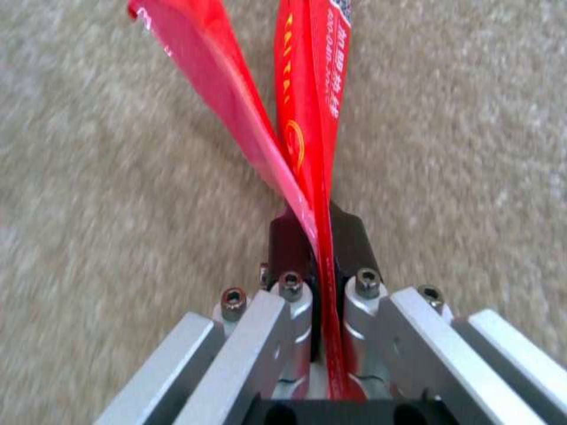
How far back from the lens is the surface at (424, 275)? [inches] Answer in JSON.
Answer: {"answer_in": 5}
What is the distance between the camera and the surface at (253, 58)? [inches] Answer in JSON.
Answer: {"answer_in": 6}
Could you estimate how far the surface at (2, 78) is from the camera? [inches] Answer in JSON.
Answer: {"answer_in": 7}
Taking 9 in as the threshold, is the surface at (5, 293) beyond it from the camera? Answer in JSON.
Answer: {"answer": false}
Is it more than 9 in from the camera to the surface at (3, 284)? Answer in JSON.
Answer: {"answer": false}
